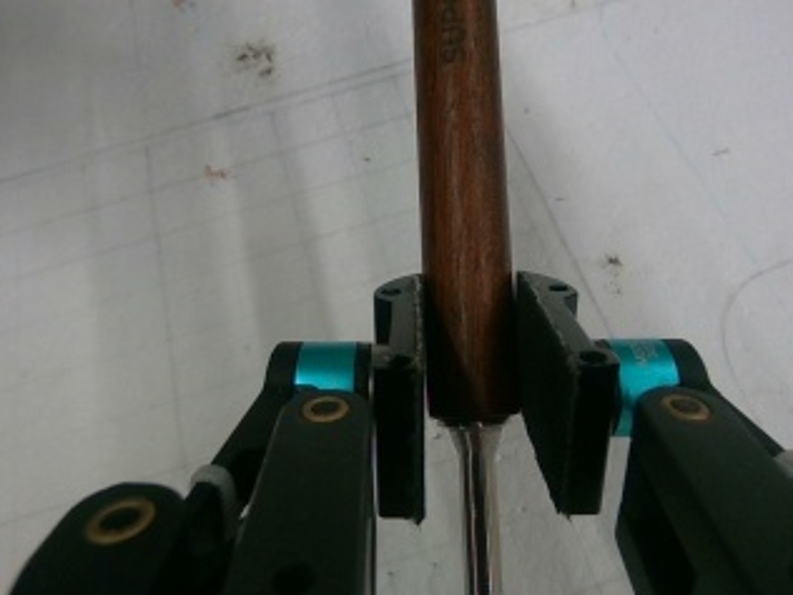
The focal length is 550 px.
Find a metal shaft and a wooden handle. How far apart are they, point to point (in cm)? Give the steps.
Metal shaft: pixel (475, 435), depth ≈ 9.4 cm
Wooden handle: pixel (455, 36), depth ≈ 9.2 cm
Difference across the image ≈ 6.8 cm
Depth difference = 9.4 − 9.2 = 0.2 cm
Distance = √(difference across the image² + depth difference²) = √(6.8² + 0.2²) = 6.8 cm
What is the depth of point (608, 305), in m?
0.160
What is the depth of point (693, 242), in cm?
16.6
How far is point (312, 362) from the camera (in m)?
0.078
